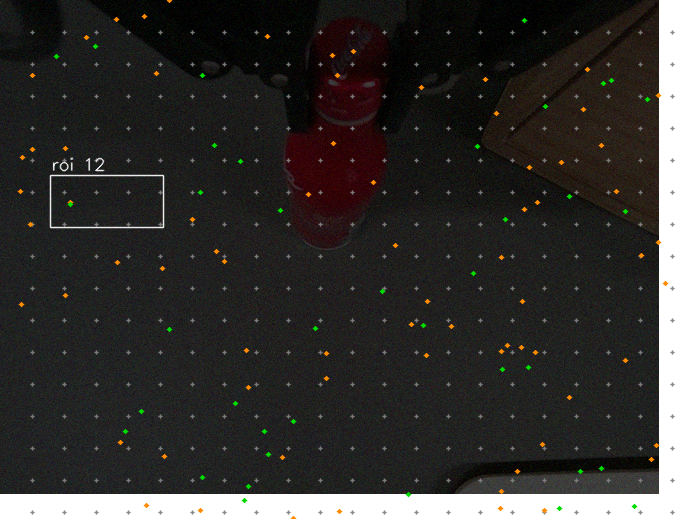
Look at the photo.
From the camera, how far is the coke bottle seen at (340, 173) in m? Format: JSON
{"value_m": 0.161}
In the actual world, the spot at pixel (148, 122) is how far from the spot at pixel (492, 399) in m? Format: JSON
{"value_m": 0.338}
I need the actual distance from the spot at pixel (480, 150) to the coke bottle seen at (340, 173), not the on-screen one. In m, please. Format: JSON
{"value_m": 0.204}
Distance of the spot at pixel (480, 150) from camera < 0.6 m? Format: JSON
{"value": true}
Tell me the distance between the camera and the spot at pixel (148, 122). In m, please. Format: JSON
{"value_m": 0.319}
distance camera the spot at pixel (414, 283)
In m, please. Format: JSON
{"value_m": 0.298}
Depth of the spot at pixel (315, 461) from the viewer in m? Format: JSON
{"value_m": 0.272}
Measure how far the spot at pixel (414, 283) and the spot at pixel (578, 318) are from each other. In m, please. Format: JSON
{"value_m": 0.126}
